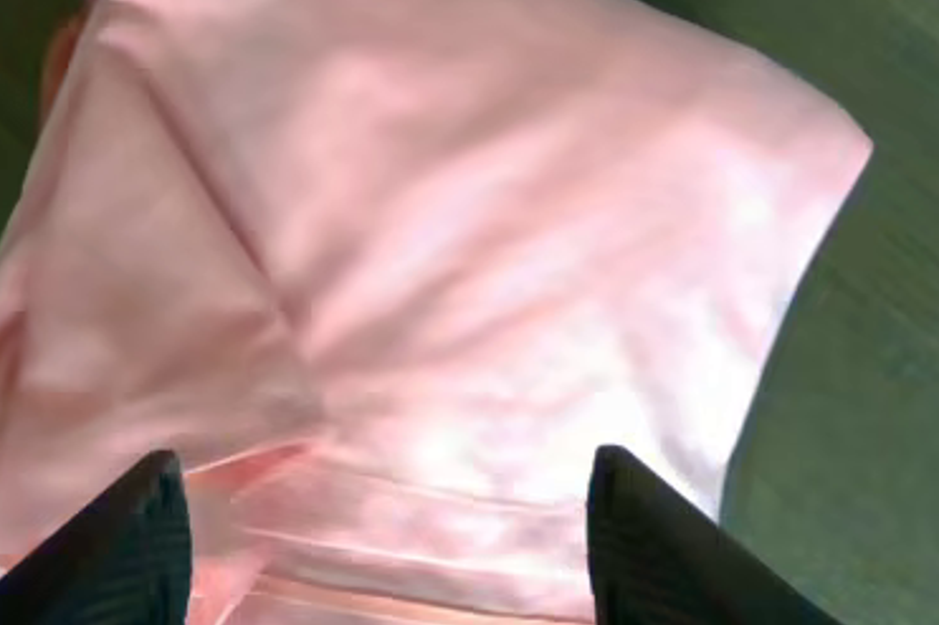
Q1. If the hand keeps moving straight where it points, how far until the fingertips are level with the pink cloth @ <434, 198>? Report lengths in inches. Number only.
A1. 4.7

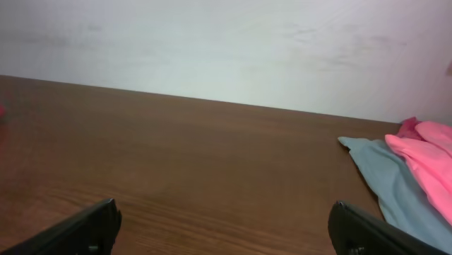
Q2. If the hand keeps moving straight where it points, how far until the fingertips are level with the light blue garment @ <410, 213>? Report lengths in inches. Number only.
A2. 6.2

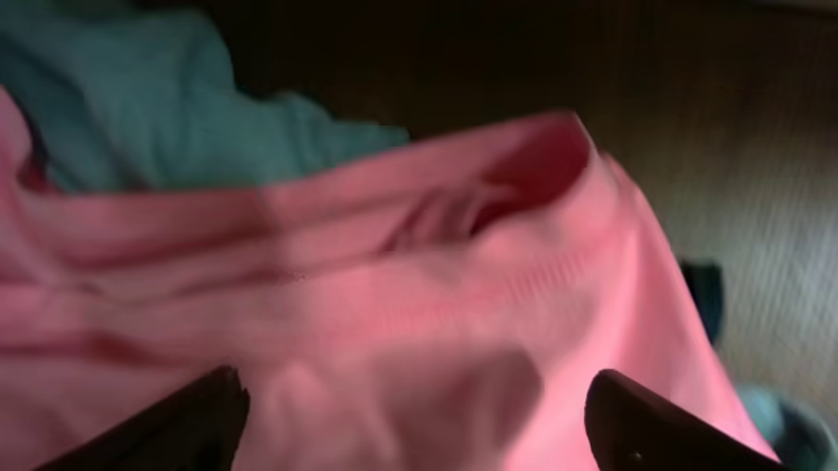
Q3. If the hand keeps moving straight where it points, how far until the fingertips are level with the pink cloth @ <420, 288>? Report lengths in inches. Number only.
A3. 1.5

